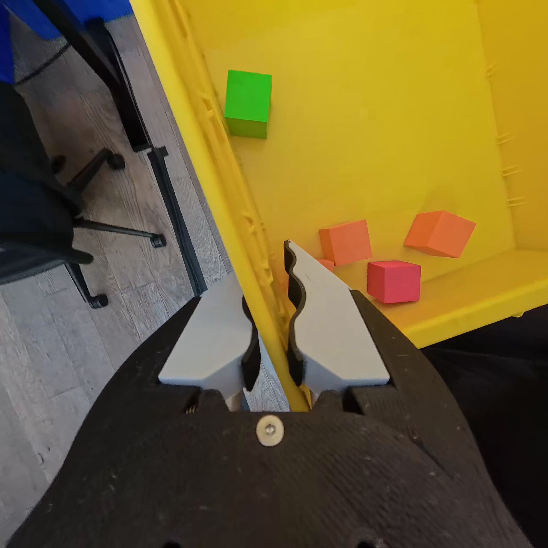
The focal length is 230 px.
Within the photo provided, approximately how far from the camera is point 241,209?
10.2 cm

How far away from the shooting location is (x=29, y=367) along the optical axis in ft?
3.563

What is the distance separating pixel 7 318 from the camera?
1070 millimetres

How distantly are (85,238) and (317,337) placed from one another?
134.5 cm

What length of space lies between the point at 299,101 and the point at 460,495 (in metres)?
0.201

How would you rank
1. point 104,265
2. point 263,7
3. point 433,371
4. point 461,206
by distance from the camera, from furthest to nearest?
1. point 104,265
2. point 461,206
3. point 263,7
4. point 433,371

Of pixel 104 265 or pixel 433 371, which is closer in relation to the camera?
pixel 433 371

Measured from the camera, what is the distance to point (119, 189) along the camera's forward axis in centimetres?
106.5

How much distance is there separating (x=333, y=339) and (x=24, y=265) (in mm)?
923

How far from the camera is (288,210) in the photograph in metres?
0.172

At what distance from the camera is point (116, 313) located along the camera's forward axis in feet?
3.580

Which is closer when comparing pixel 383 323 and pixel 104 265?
pixel 383 323

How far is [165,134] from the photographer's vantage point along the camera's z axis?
106.2 cm

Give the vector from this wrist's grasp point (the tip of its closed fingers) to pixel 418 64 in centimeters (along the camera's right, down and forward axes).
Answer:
(10.3, -13.5, 1.1)

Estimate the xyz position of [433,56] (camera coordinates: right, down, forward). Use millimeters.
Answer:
(114, -156, 164)

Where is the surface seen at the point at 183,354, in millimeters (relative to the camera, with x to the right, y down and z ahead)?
(-28, 25, 71)

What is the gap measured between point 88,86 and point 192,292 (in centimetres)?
103.3

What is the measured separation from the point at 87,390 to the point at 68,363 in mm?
154

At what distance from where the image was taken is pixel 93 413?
0.057 meters

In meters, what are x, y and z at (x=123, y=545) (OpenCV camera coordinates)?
(-0.024, 0.043, 0.036)

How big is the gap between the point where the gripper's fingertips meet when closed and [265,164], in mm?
66

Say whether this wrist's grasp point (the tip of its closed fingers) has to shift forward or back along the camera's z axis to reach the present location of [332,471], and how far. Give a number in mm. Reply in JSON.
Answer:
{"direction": "back", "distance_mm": 108}

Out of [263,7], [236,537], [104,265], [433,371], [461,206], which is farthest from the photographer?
[104,265]

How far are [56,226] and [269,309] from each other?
76.1 centimetres

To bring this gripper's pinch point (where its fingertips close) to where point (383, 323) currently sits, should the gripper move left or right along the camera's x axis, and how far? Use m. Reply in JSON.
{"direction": "right", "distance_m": 0.039}

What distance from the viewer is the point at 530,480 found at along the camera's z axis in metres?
0.170
